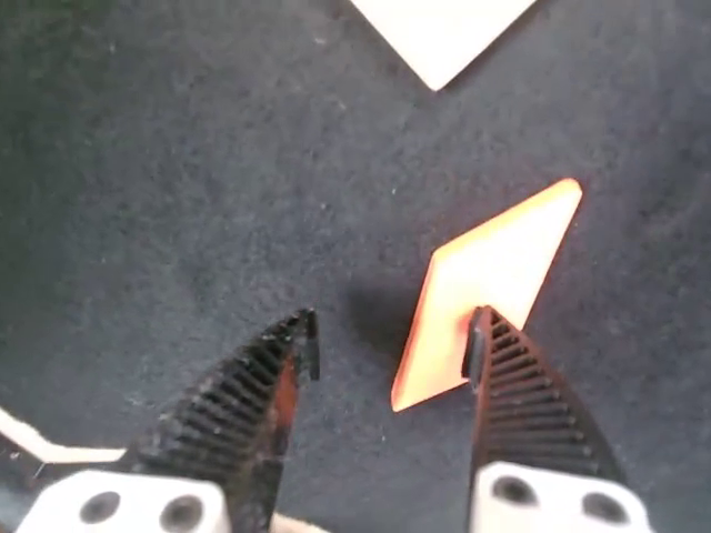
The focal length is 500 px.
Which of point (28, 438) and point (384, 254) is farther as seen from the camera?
point (28, 438)

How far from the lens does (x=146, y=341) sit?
0.142 m

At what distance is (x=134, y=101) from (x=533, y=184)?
0.296 ft

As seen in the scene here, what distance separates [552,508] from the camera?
71 mm

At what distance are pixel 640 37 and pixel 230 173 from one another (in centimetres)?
9.0

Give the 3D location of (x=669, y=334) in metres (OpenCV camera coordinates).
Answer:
(0.084, 0.020, 0.133)

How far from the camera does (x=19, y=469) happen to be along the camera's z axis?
0.172 m

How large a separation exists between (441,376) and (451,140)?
66mm

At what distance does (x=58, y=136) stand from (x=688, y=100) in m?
0.136

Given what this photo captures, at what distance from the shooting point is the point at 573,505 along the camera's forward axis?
0.072 meters

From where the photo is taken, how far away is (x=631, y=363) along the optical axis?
13.8 cm

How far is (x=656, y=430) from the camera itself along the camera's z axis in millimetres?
149

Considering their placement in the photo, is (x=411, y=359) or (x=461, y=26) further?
(x=411, y=359)

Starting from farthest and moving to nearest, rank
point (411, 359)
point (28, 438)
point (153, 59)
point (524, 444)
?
point (28, 438) → point (411, 359) → point (153, 59) → point (524, 444)

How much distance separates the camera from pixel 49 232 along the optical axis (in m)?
0.126

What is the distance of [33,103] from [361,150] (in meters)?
0.073

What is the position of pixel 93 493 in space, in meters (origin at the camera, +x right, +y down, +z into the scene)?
(-0.038, 0.035, 0.075)

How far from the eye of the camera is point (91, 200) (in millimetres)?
122

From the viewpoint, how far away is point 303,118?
0.361 ft

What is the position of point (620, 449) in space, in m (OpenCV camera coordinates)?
(0.082, 0.057, 0.154)

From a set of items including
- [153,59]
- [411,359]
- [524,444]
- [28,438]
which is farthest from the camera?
[28,438]

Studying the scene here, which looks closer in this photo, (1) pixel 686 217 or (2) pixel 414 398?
(1) pixel 686 217

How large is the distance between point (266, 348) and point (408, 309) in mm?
41
